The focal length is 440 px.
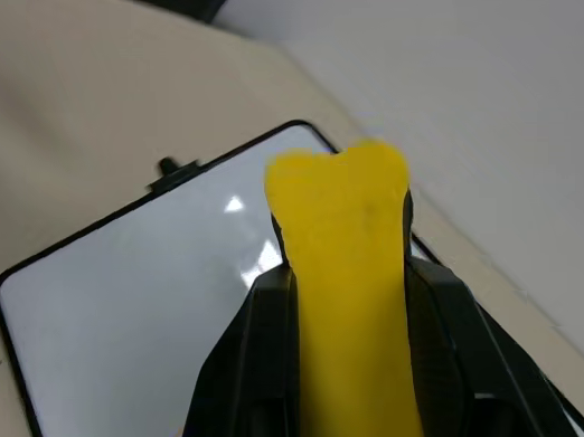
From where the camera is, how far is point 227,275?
0.227m

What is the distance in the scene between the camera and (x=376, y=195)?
93 millimetres

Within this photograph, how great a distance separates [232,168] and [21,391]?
0.153 meters

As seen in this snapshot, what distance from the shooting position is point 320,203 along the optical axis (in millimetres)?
92

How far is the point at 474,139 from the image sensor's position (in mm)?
510

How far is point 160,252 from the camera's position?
0.774ft

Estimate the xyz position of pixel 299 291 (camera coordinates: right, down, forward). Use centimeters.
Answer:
(0.1, 1.5, 8.8)

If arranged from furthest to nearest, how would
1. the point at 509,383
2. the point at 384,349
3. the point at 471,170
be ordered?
the point at 471,170
the point at 384,349
the point at 509,383

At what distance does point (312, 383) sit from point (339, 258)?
0.025 meters

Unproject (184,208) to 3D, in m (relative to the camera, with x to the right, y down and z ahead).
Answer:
(-0.060, -0.005, 0.249)

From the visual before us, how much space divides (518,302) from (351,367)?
1.603 feet

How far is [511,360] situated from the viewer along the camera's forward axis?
0.063 meters

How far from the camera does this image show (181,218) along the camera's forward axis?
0.246 metres

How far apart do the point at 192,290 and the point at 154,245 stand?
35 millimetres

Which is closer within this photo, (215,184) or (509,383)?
(509,383)

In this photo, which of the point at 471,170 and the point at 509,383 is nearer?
the point at 509,383

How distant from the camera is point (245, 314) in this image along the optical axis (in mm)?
75

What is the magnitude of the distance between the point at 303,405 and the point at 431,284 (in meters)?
0.033

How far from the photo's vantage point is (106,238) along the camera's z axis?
0.241 m

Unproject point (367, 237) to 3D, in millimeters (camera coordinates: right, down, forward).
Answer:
(15, 4, 90)

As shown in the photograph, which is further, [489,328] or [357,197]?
[357,197]

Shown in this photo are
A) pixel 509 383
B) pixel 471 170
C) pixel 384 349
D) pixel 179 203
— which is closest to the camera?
pixel 509 383
